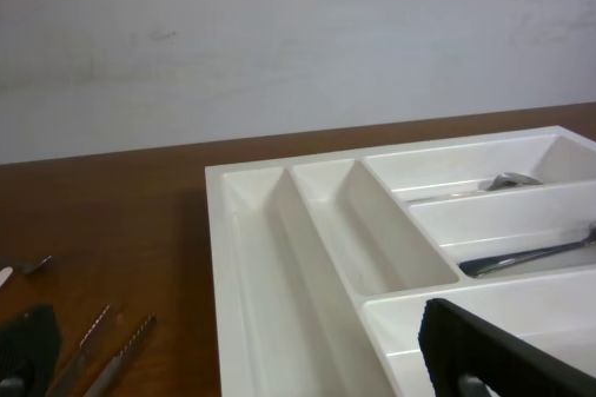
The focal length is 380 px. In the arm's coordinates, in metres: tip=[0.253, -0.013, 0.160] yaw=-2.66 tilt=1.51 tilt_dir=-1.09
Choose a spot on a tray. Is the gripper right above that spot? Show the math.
Tray: at (365, 249)
Going straight down, the gripper lands: below the picture
Gap right in the picture ≈ 0.110 m
Gap up in the picture ≈ 0.227 m
Picture right, in the arm's axes = (cos(yaw), sin(yaw)) = (cos(-2.66), sin(-2.66)) = (-0.886, -0.463)
Picture up, in the arm's axes = (-sin(yaw), cos(yaw)) = (0.463, -0.886)
Move = gap right × picture right + gap up × picture up = 0.110 × (-0.886, -0.463) + 0.227 × (0.463, -0.886) = (0.008, -0.252) m
Goal = tip + move = (0.253, -0.013) + (0.008, -0.252) = (0.261, -0.265) m
Length of the move = √(0.008² + (-0.252)²) = 0.252 m
Lined up (within 0.02 m)? 0.252 ≥ 0.02, so no
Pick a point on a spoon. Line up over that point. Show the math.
Spoon: at (498, 262)
Going straight down, the gripper lands: below the picture
Gap right in the picture ≈ 0.220 m
Gap up in the picture ≈ 0.196 m
Picture right, in the arm's axes = (cos(yaw), sin(yaw)) = (cos(-2.66), sin(-2.66)) = (-0.886, -0.463)
Picture up, in the arm's axes = (-sin(yaw), cos(yaw)) = (0.463, -0.886)
Move = gap right × picture right + gap up × picture up = 0.220 × (-0.886, -0.463) + 0.196 × (0.463, -0.886) = (-0.104, -0.276) m
Goal = tip + move = (0.253, -0.013) + (-0.104, -0.276) = (0.149, -0.289) m
Length of the move = √((-0.104)² + (-0.276)²) = 0.295 m
Lined up already (within 0.02 m)? 0.295 ≥ 0.02, so no
